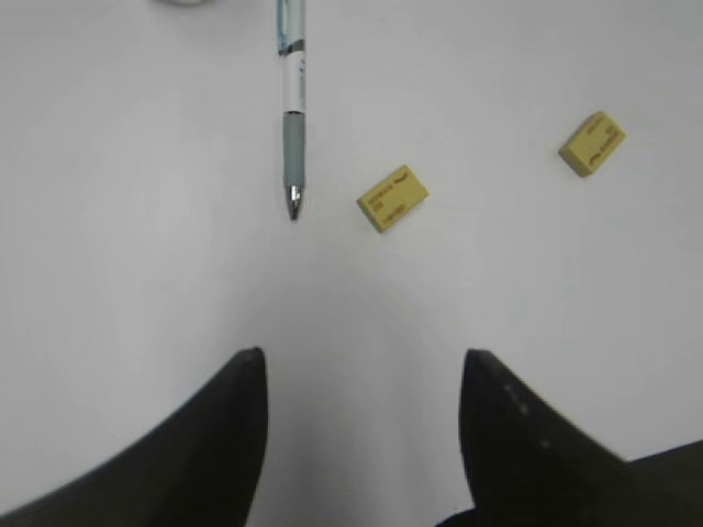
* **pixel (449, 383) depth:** 11 in
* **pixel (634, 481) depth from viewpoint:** 3 in
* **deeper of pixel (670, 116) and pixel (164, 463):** pixel (670, 116)
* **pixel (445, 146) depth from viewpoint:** 12 in
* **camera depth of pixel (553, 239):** 12 in
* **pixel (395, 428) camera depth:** 11 in
